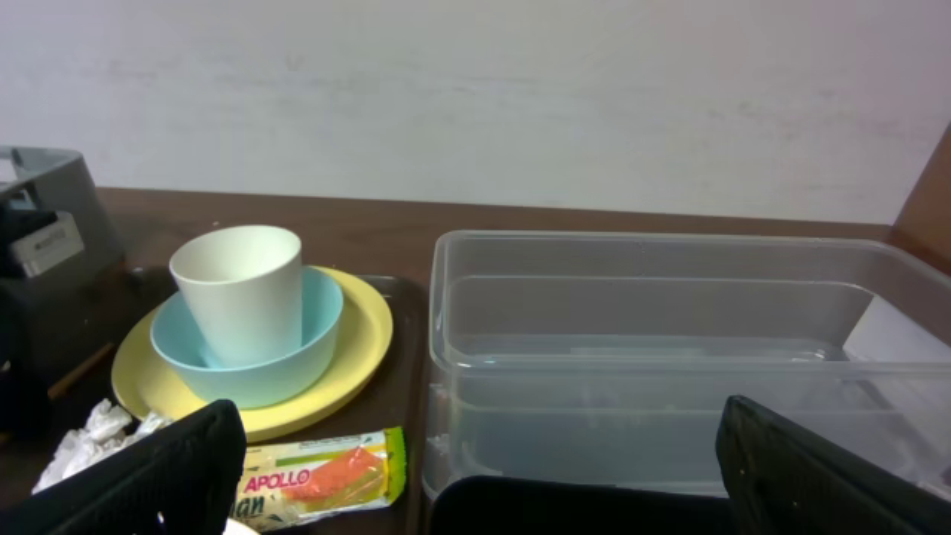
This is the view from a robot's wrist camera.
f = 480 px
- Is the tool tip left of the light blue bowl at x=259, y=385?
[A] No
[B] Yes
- [A] No
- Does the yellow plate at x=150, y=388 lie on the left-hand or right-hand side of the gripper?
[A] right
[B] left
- [B] left
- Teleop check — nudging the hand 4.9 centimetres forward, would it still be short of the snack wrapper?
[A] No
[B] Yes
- [B] Yes
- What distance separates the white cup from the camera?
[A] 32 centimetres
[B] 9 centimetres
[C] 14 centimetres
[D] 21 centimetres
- [A] 32 centimetres
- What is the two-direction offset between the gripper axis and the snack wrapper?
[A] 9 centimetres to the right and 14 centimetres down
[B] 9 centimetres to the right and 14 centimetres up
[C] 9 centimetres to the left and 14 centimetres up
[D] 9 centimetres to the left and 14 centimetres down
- [D] 9 centimetres to the left and 14 centimetres down
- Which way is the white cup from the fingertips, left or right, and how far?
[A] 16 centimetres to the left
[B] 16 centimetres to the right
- [A] 16 centimetres to the left
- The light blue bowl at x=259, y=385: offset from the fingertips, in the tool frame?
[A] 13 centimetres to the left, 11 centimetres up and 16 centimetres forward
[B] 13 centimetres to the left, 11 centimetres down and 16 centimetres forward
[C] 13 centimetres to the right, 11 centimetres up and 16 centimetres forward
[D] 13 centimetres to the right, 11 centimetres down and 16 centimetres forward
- [B] 13 centimetres to the left, 11 centimetres down and 16 centimetres forward
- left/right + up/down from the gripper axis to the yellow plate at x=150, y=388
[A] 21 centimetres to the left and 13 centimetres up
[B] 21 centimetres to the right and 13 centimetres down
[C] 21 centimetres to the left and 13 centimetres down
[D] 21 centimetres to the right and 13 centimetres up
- [C] 21 centimetres to the left and 13 centimetres down
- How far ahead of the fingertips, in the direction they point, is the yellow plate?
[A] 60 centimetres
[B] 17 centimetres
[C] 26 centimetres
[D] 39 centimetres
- [B] 17 centimetres
